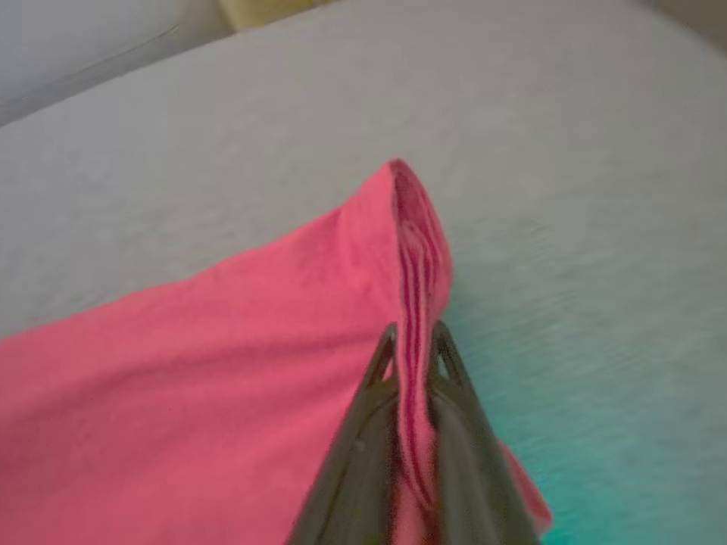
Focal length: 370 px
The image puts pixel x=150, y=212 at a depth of 19.0cm.
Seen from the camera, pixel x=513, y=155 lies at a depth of 16.9cm.
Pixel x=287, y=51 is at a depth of 26.3cm.
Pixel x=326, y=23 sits 28.4cm from the camera.
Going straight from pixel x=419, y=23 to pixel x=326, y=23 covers 7.1cm.
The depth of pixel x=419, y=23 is 25.6cm.
